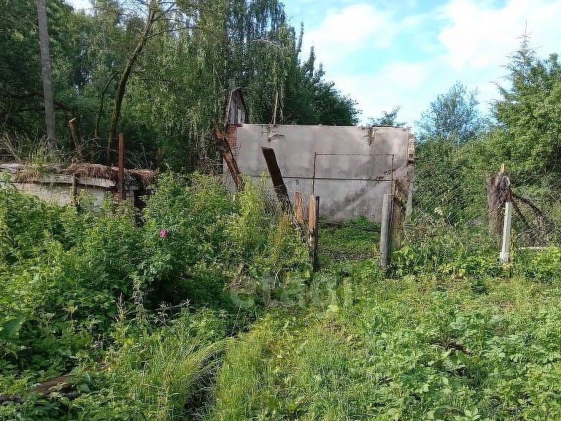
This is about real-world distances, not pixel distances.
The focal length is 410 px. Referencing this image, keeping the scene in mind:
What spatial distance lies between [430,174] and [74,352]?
414 inches

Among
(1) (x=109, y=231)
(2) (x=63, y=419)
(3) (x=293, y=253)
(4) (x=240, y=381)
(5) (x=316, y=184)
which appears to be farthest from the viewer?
(5) (x=316, y=184)

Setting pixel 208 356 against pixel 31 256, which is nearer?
pixel 208 356

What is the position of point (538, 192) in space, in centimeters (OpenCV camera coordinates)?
(568, -40, 898)

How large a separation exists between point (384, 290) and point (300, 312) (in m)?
1.22

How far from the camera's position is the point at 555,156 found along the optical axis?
13.4 m

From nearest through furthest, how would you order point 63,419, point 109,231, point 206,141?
point 63,419 < point 109,231 < point 206,141

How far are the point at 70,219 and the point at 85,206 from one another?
0.96 meters

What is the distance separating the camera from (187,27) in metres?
13.4

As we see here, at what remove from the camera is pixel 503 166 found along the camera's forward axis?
680 centimetres

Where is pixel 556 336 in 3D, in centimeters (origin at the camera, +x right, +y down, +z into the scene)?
(234, 107, 345)

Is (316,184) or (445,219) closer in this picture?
(445,219)

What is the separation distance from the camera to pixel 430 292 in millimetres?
4952

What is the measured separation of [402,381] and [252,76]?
17.9 metres

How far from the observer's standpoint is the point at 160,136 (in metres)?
16.1

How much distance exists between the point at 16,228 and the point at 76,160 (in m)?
3.55

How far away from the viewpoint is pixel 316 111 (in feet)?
85.3

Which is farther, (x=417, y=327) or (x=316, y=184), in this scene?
(x=316, y=184)

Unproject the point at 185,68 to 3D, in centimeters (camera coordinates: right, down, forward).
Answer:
(-362, -543, 1601)

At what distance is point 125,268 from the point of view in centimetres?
454

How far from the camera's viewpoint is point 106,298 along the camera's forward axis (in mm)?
4230

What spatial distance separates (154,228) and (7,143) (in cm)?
668

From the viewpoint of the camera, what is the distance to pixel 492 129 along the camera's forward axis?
1642 centimetres
